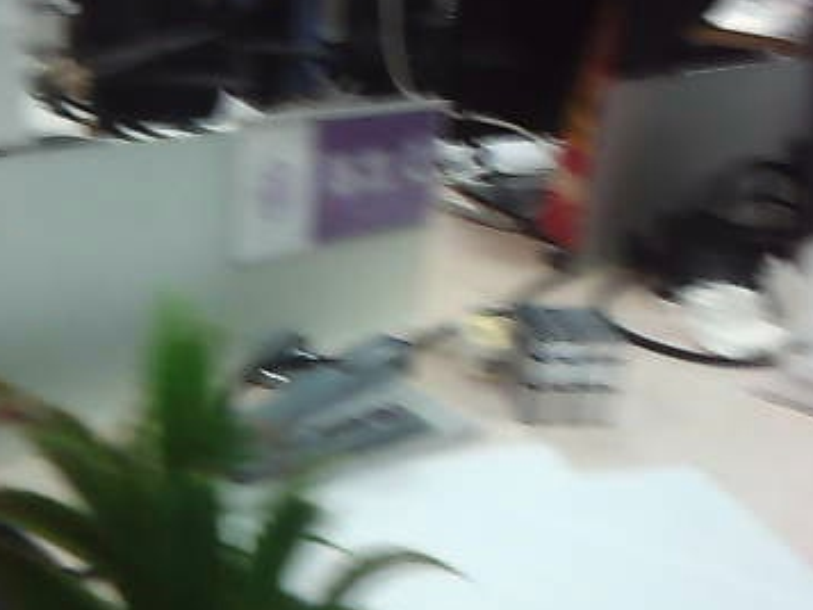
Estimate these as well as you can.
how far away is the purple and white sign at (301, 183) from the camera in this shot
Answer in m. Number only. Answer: 0.636
